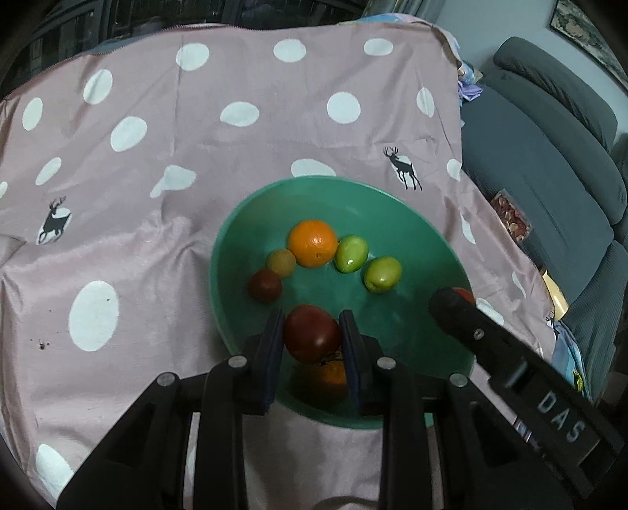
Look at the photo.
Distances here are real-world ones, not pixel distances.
Measured point to point, the spot at (230, 416) and the spot at (245, 237) are 14.7 cm apart.
The spot at (425, 225) is at a depth of 21.5 cm.
The spot at (495, 172) and the spot at (216, 301) are 63.6 cm apart.
The camera sees the spot at (495, 172) at a depth of 44.3 cm.
The spot at (216, 301) sits 11.9 cm from the camera.
The estimated depth of the spot at (245, 237) from the camera is 18.4 cm.
The direct distance between the spot at (425, 225) and the spot at (311, 83) works out to 36.8 cm.
